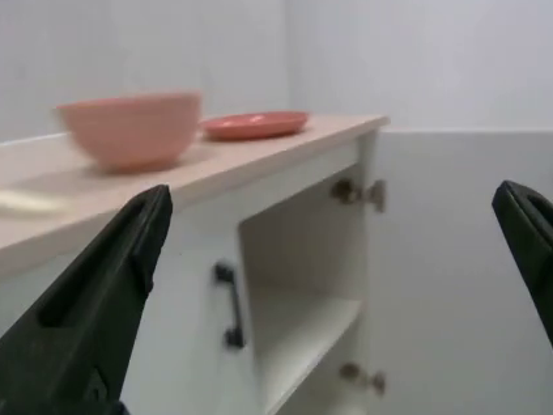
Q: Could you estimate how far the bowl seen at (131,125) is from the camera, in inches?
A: Approx. 17.5 in.
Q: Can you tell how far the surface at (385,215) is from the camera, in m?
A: Approx. 0.805 m.
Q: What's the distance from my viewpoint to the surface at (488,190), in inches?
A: Approx. 27.8 in.
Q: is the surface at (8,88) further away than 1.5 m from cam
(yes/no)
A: No.
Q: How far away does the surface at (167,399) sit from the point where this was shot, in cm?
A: Approx. 44.0 cm.
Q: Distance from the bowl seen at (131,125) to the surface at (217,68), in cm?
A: Approx. 97.4 cm.
